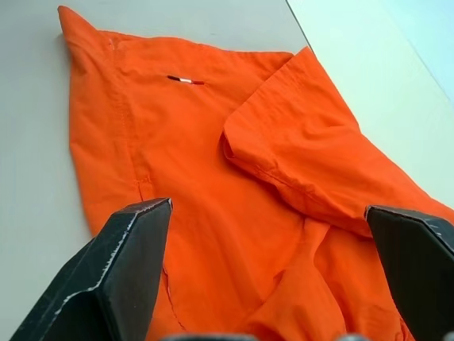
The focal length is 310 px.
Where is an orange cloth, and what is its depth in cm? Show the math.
Pixel: (259, 155)
Edge pixels: (77, 175), (447, 208)
Size in the image = √((447 − 77)² + (208 − 175)²) = 371 px
True size ≈ 29.6 cm
Depth = focal length × true size ÷ size in the image = 310 × 29.6 ÷ 371 = 24.7 cm
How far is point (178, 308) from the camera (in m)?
0.192
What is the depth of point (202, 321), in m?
0.194
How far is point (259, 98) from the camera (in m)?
0.304
